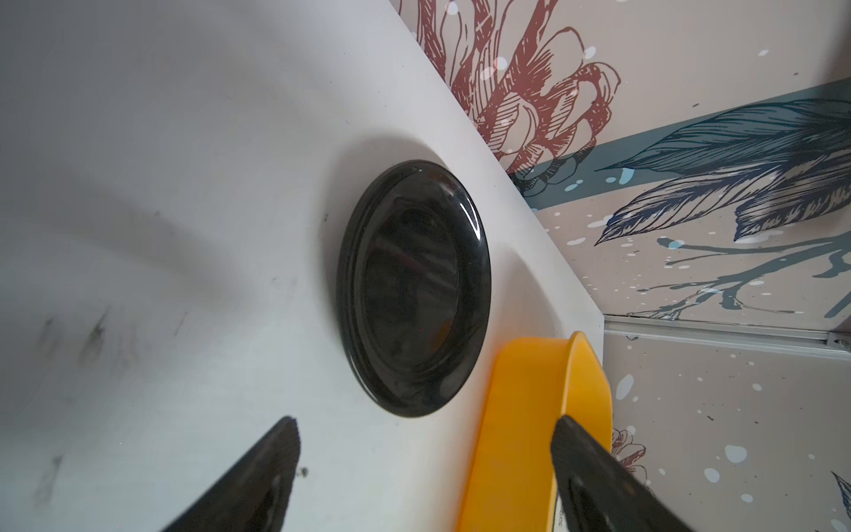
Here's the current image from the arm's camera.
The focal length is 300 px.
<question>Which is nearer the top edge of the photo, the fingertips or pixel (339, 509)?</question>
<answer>the fingertips</answer>
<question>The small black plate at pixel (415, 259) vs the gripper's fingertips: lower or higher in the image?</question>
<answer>higher</answer>
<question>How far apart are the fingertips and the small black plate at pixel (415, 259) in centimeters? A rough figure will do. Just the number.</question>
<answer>12</answer>
